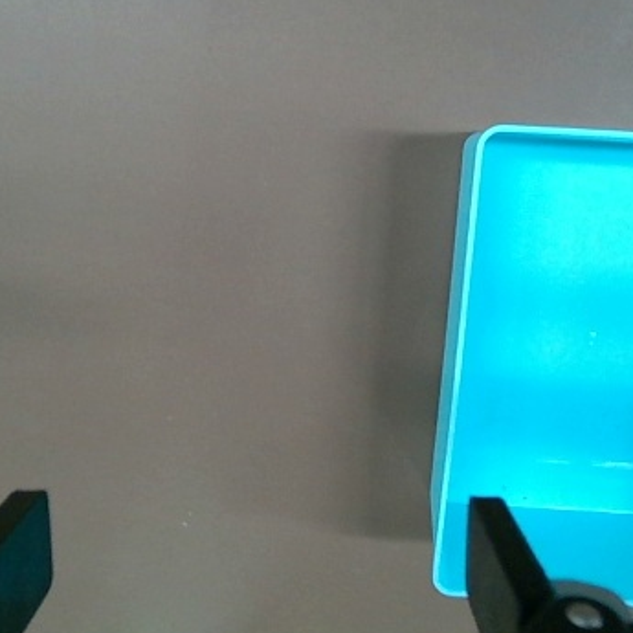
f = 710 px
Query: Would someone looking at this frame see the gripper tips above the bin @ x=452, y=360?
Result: no
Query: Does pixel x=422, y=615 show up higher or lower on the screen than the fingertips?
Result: lower
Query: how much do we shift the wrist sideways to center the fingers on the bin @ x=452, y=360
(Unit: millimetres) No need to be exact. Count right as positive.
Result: 108
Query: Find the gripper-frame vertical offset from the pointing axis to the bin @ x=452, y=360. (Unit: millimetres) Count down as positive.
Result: 50
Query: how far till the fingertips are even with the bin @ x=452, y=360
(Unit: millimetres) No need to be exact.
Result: 313
